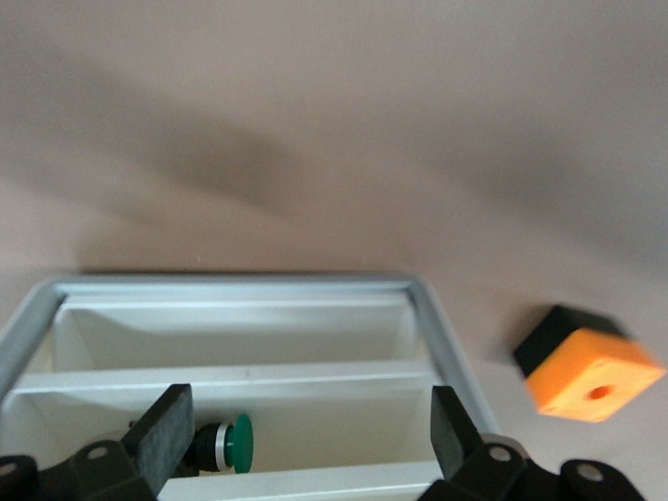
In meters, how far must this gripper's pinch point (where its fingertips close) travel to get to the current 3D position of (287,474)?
0.06

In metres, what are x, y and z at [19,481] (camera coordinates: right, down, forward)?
(-0.074, 0.053, 0.094)

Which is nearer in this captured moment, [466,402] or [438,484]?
[438,484]

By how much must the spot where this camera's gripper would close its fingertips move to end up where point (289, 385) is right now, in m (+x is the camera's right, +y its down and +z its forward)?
(-0.019, 0.019, 0.085)

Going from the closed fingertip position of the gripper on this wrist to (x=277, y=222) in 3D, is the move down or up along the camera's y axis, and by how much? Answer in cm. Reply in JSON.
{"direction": "up", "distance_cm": 8.5}

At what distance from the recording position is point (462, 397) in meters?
0.24

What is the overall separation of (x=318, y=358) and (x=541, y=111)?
24.9cm

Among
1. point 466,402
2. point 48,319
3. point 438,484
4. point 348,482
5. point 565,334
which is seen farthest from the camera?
point 565,334

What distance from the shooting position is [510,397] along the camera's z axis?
448 mm

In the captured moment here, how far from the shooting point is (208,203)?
273mm

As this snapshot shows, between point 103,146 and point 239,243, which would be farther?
point 239,243

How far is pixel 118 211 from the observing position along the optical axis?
270 millimetres

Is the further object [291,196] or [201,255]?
[201,255]

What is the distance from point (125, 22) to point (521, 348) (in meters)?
0.40

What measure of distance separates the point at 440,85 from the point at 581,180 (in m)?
0.13

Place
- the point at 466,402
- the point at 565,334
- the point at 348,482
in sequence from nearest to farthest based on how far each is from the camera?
the point at 348,482 → the point at 466,402 → the point at 565,334

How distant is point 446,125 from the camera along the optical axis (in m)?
0.26

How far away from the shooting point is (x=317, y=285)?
30.7 centimetres

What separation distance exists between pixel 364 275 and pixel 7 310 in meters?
0.28

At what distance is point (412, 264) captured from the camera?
1.052ft

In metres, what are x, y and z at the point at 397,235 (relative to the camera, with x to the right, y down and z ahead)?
(0.045, -0.015, 0.302)

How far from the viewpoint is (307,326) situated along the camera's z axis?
0.32 metres

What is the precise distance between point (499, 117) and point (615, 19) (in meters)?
0.08

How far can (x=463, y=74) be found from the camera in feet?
0.78

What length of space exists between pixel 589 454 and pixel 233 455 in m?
0.54

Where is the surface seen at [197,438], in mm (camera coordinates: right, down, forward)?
(-90, 118, 258)

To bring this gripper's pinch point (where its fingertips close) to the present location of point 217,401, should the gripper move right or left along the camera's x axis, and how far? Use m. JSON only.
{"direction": "left", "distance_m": 0.065}
